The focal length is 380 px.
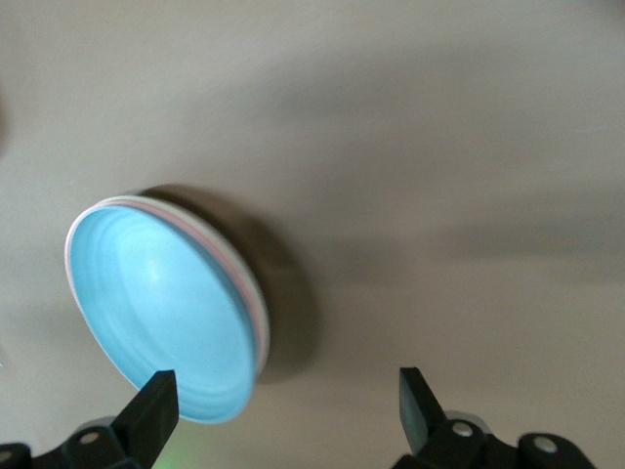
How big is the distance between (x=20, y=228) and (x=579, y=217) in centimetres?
50.0

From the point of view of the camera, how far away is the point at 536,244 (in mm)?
212

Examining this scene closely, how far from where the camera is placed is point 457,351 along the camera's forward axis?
0.264 m

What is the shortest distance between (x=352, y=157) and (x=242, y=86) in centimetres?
8.3

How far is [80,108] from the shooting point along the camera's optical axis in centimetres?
29.9

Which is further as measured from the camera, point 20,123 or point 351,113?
point 20,123

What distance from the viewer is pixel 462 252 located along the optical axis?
23.1 centimetres

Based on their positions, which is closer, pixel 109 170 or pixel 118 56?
pixel 118 56

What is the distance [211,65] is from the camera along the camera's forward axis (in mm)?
240

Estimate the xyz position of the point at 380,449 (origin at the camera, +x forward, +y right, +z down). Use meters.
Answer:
(0.341, 0.059, 0.194)

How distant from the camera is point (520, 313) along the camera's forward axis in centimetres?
23.3

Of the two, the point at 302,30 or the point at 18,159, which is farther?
the point at 18,159

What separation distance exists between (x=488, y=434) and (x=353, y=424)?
0.859ft

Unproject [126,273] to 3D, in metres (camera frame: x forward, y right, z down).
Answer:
(0.329, -0.165, 0.032)

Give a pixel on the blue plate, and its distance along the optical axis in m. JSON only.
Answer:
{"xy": [161, 313], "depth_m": 0.333}

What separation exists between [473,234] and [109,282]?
0.301 meters

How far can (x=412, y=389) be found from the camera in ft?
0.424

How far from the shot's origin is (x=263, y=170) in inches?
10.20
